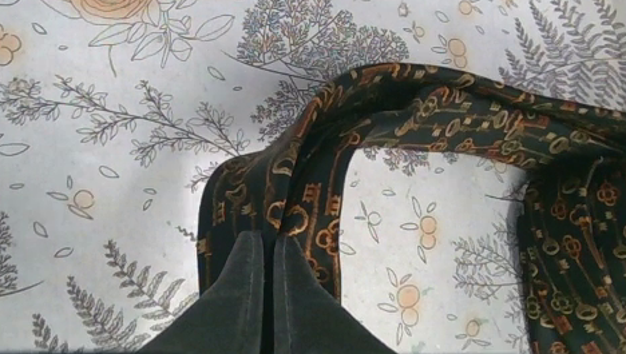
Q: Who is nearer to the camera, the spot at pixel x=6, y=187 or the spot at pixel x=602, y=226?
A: The spot at pixel x=6, y=187
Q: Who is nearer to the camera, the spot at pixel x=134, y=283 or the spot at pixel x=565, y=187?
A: The spot at pixel x=134, y=283
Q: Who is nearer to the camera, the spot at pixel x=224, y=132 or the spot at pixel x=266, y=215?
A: The spot at pixel x=266, y=215
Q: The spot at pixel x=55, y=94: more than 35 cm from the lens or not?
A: No
